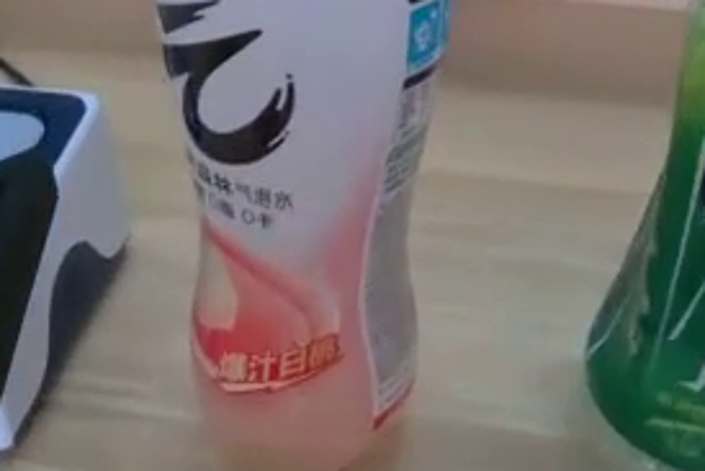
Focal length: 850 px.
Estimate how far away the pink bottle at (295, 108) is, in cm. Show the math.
Physical size ≈ 5.3 cm
Edges: (181, 108), (428, 108)
Size in the image = 428 − 181 = 247 px
Depth = focal length × physical size ÷ size in the image = 850 × 5.3 ÷ 247 = 18.2 cm
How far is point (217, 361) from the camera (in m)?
0.228
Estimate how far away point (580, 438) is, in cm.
27.4
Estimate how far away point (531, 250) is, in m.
0.348
